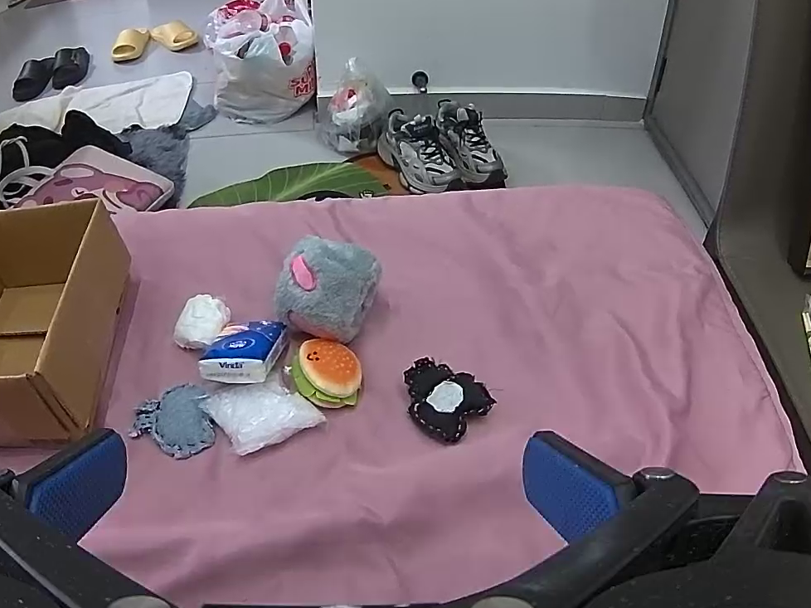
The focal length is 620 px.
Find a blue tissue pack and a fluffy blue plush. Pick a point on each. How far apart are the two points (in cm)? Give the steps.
Blue tissue pack: at (246, 350), depth ≈ 43.2 cm
Fluffy blue plush: at (329, 282), depth ≈ 43.5 cm
Gap in the image plane ≈ 7.6 cm
Depth gap = 43.5 − 43.2 = 0.3 cm
Straight-line distance = √(gap in the image plane² + depth gap²) = √(7.6² + 0.3²) = 7.6 cm
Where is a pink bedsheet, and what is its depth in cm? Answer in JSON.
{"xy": [587, 308], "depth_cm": 47.4}
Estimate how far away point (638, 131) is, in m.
1.441
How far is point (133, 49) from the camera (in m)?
1.840
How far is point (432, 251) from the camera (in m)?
0.540
